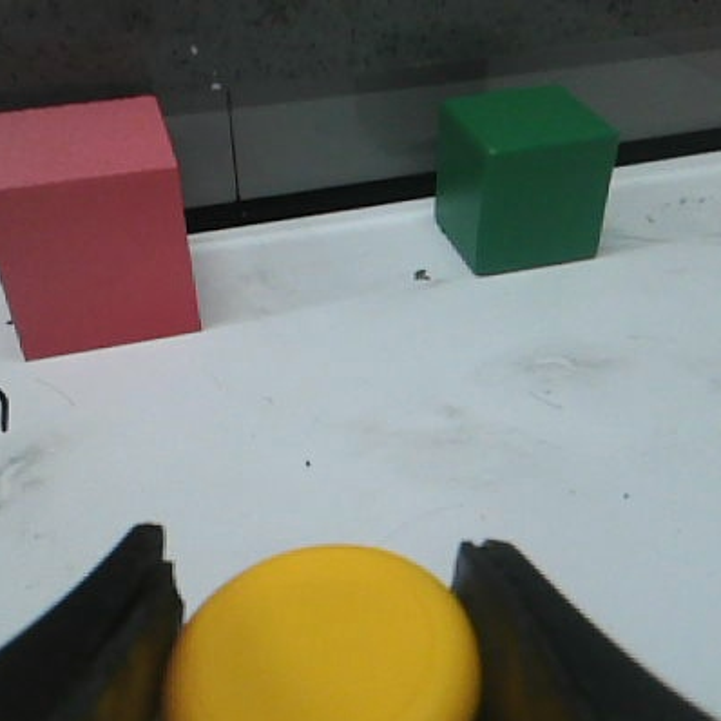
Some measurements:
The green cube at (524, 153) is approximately 0.06 metres in width.
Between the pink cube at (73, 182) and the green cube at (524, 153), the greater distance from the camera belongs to the green cube.
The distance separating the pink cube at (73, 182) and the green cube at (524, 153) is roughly 0.15 metres.
